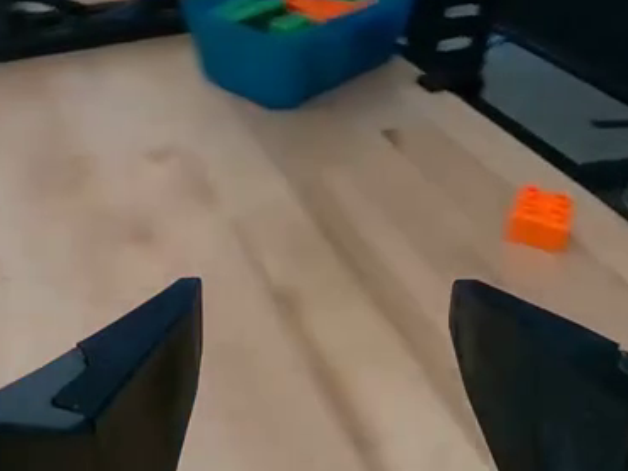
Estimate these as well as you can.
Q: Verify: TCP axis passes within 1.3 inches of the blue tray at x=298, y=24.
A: No.
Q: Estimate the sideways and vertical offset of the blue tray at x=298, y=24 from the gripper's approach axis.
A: The alignment correction needed for the blue tray at x=298, y=24 in the gripper frame is 0.6 centimetres to the right and 5.1 centimetres up.
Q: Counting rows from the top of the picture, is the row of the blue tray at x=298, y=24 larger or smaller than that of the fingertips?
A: The row number is smaller for the blue tray at x=298, y=24.
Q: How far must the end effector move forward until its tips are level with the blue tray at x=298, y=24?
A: Measured along the approach axis, the fingertips are short of the blue tray at x=298, y=24 by 37.0 centimetres.
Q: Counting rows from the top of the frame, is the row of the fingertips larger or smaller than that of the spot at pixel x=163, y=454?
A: The row number is smaller for the fingertips.
